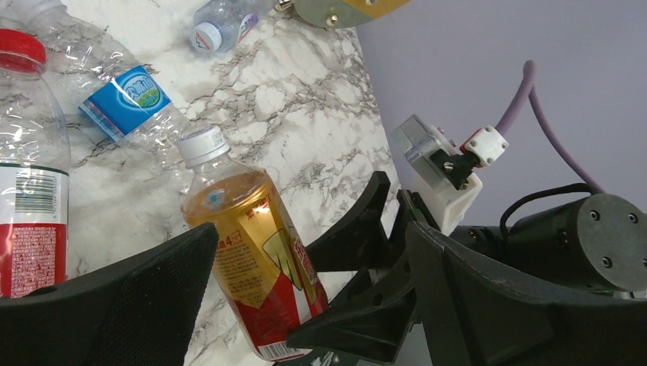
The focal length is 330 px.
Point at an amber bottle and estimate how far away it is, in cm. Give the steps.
Location: (252, 267)
Opposite edges: (194, 134), (294, 327)
Span in the image = √((294 − 194)² + (327 − 134)²) = 217 px
Real span ≈ 15.3 cm
Depth = focal length × real span / span in the image = 330 × 15.3 / 217 = 23.3 cm
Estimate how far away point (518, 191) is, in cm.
75.2
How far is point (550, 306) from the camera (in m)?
0.056
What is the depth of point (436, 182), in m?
0.209
